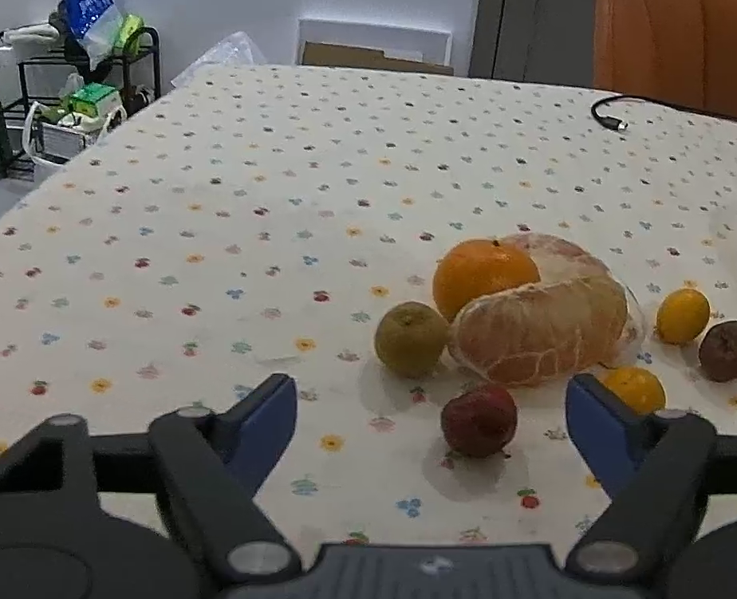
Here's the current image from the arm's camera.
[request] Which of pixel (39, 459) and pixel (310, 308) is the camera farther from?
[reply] It's pixel (310, 308).
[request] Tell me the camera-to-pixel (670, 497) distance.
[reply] About 3 inches from the camera.
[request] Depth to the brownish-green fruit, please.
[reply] Around 8 inches.
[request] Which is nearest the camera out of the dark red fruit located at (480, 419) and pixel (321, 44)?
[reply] It looks like the dark red fruit located at (480, 419) is nearer.
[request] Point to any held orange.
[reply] I don't see the held orange anywhere in the frame.
